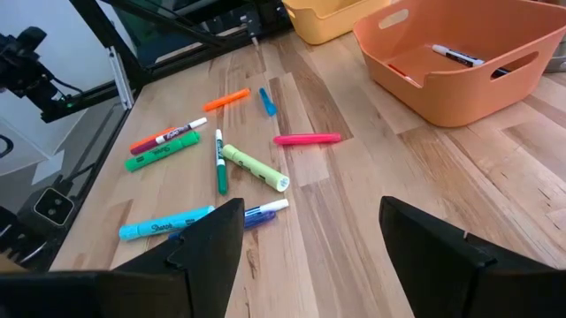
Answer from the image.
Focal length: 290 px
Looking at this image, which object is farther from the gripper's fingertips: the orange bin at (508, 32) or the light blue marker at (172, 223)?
orange bin
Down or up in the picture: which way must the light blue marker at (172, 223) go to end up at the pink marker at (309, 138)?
up
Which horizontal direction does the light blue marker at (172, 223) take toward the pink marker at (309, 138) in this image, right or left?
right
